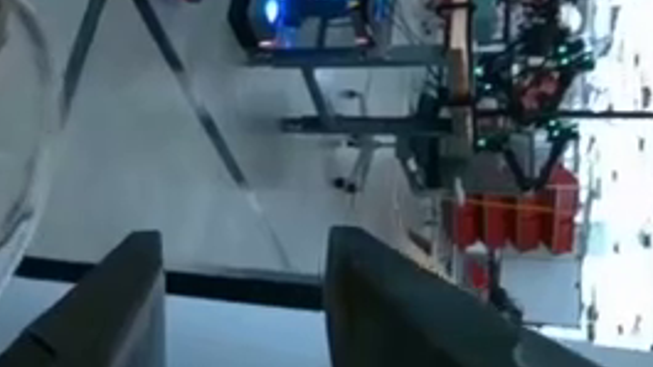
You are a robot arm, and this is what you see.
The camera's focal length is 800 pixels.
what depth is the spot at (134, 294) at 3.2 in.
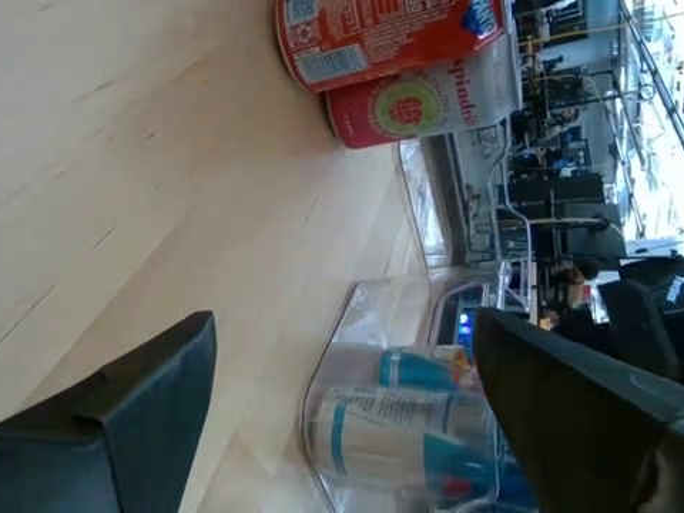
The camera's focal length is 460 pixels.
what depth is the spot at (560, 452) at 3.2 in.
